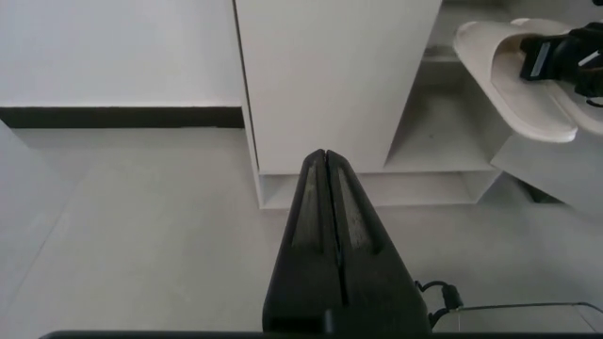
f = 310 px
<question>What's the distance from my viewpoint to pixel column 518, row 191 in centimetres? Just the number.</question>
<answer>49.9</answer>
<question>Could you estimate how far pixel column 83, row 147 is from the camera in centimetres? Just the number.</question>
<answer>52.5</answer>
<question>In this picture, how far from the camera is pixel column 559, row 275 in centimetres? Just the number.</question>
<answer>41.1</answer>
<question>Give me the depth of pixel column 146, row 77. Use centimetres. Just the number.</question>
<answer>49.2</answer>
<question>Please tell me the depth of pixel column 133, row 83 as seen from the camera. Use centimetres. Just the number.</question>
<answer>49.8</answer>
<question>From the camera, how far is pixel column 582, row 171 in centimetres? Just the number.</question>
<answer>34.7</answer>
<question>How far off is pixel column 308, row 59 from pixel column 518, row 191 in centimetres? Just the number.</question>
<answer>42.8</answer>
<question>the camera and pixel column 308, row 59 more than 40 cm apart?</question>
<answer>no</answer>
